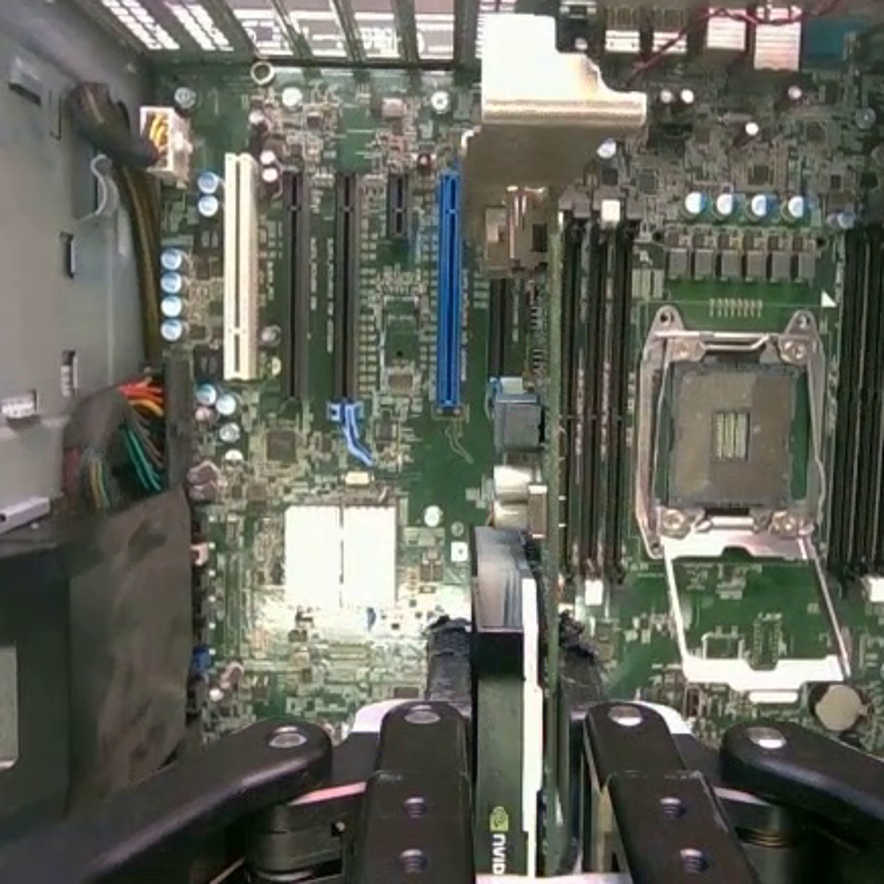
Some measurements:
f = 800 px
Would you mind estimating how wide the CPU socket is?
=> 75 mm.
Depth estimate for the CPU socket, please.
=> 324 mm.
